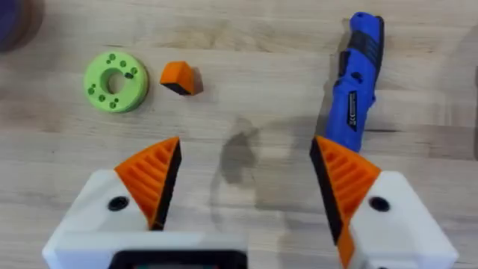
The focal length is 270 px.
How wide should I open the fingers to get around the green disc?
approx. 9.0 cm
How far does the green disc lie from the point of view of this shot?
approx. 39.0 cm
